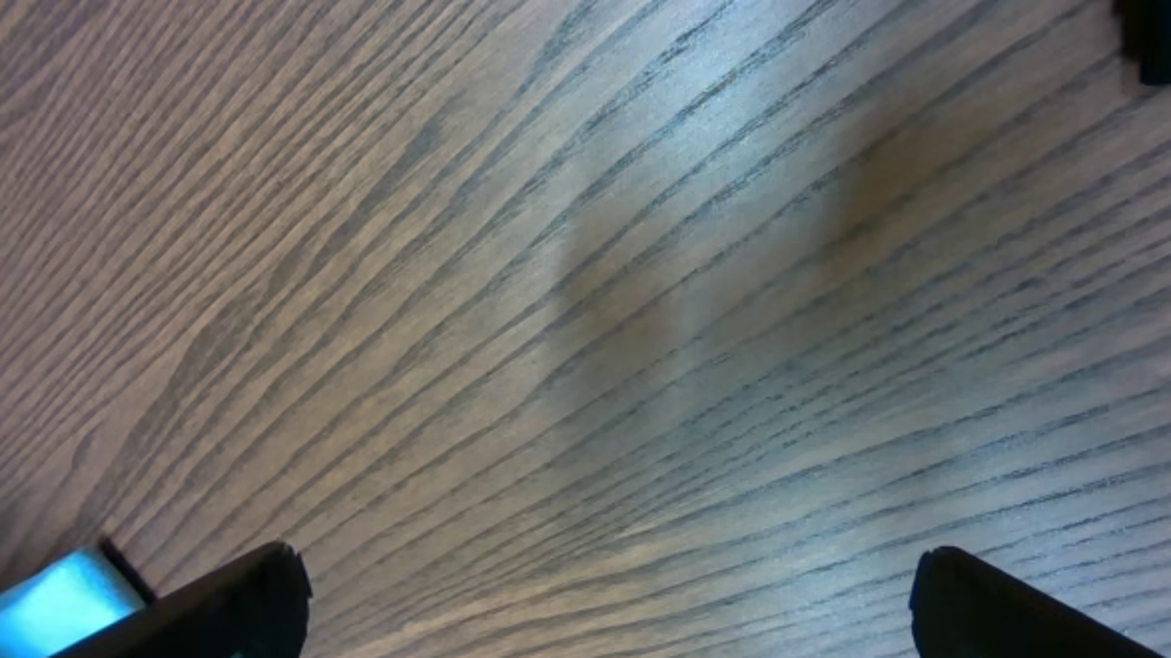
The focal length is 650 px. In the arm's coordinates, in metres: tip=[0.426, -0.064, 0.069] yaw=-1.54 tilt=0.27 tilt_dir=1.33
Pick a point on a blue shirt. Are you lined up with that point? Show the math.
Blue shirt: pixel (34, 605)
Where the gripper would land: (686, 380)
Error right in the image: about -0.259 m
Error up in the image: about -0.125 m
Image right, in the arm's axes = (cos(yaw), sin(yaw)) = (cos(-1.54), sin(-1.54)) = (0.031, -1.000)
Image up, in the arm's axes = (-sin(yaw), cos(yaw)) = (1.000, 0.031)
Move = error right * image right + error up * image up = -0.259 * (0.031, -1.000) + (-0.125) * (1.000, 0.031) = (-0.133, 0.255) m
New position = tip + move = (0.426, -0.064) + (-0.133, 0.255) = (0.293, 0.191) m
Length of the move = sqrt((-0.133)^2 + 0.255^2) = 0.288 m
Lined up (within 0.02 m)? 0.288 >= 0.02, so no
